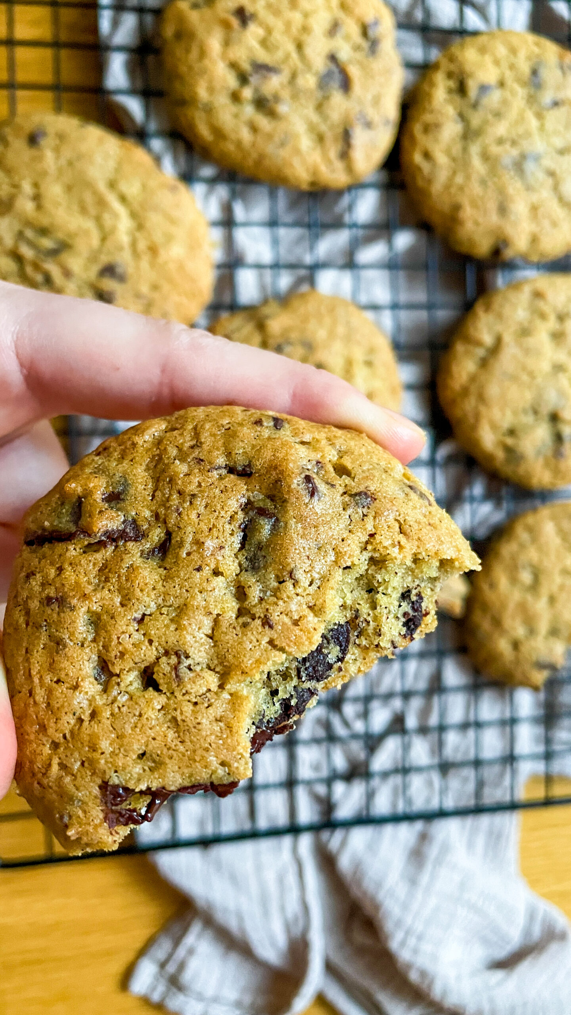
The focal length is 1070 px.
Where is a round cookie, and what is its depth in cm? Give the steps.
Location: (203, 606)
Edge pixels: (16, 772), (390, 456)
Size in the image = √((390 - 16)² + (772 - 456)²) = 490 px
Physical size ≈ 8.2 cm
Depth = focal length × physical size / size in the image = 1070 × 8.2 / 490 = 17.9 cm
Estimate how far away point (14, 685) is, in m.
0.182
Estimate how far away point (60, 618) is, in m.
0.179
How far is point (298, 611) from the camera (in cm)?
17.5
